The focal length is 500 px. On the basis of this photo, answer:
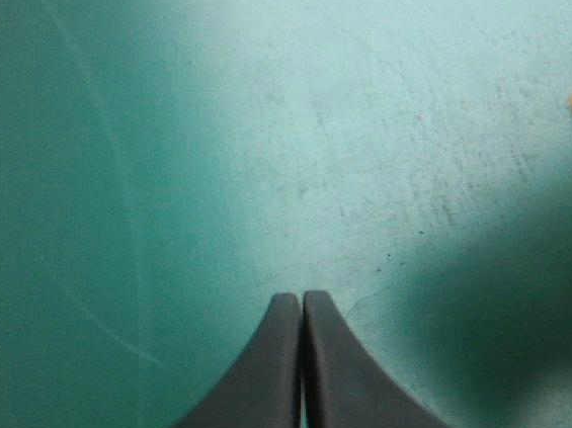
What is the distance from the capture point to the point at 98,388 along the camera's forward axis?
318 mm

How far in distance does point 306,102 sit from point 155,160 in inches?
4.83

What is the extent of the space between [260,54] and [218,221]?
0.14m

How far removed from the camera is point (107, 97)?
0.38m

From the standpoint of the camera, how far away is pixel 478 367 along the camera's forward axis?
333mm

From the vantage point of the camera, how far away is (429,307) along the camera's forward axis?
343 mm

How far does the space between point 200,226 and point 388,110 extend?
0.558 feet

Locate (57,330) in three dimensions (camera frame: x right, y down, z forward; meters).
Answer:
(-0.145, 0.074, 0.327)

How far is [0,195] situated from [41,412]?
5.79 inches

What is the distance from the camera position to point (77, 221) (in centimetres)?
34.9

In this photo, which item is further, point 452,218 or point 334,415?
point 452,218

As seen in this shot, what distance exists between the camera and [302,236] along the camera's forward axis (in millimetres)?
354

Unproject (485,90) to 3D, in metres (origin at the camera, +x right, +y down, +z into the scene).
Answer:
(0.160, -0.100, 0.399)

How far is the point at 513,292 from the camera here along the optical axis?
0.35m

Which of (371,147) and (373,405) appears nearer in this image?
(373,405)

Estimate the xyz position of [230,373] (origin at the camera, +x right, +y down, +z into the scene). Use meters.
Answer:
(-0.009, 0.026, 0.083)

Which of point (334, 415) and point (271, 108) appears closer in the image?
point (334, 415)

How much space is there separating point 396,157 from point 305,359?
29.5 centimetres

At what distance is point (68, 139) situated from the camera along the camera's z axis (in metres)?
0.37

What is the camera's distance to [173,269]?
34.3 centimetres

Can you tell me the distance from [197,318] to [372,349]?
117mm
